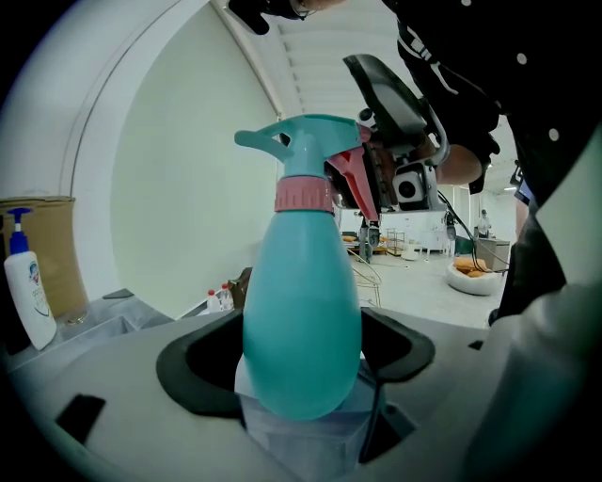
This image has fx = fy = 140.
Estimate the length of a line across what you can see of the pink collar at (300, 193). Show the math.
Actual size ~ 3.8 cm
Edge pixels: (277, 193), (332, 195)
Apparent size = sqrt((332 - 277)**2 + (195 - 193)**2) = 55 px
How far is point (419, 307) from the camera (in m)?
1.485
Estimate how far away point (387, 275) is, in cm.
260.5
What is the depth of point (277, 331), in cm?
7.1
